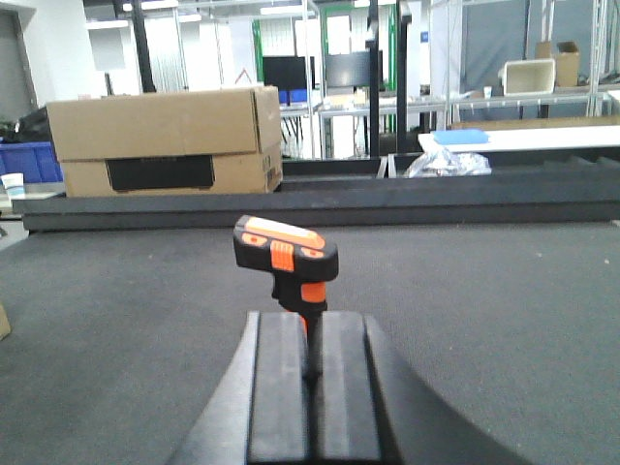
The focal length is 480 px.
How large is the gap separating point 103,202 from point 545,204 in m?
0.963

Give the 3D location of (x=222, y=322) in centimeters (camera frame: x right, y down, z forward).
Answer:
(-11.9, 14.1, 64.8)

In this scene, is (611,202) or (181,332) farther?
(611,202)

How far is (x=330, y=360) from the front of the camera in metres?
0.092

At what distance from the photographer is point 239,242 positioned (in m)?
0.443

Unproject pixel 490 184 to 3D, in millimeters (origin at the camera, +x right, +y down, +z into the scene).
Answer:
(359, -68, 947)

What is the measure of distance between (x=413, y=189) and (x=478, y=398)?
0.568 metres

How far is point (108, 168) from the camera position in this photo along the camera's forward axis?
1.125 meters

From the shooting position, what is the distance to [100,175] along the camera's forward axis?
1131 millimetres

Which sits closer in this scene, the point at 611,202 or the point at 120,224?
the point at 611,202

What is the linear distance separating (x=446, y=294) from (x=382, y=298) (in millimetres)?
90

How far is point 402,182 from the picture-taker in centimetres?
103.4

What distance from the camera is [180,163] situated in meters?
1.101

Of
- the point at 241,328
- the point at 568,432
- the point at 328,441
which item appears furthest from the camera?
the point at 241,328

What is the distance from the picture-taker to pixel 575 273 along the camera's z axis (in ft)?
2.290

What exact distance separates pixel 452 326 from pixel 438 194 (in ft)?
1.413

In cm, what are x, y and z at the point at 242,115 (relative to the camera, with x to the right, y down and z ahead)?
(-14.3, -21.9, 101.0)

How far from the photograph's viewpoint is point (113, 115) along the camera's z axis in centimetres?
104.1

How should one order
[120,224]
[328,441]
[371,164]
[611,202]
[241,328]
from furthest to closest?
[371,164], [120,224], [611,202], [241,328], [328,441]

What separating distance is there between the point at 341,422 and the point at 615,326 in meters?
0.602

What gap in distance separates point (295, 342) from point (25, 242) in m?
1.226

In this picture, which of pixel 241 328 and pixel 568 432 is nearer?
pixel 568 432

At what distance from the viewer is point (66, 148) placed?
1.087m
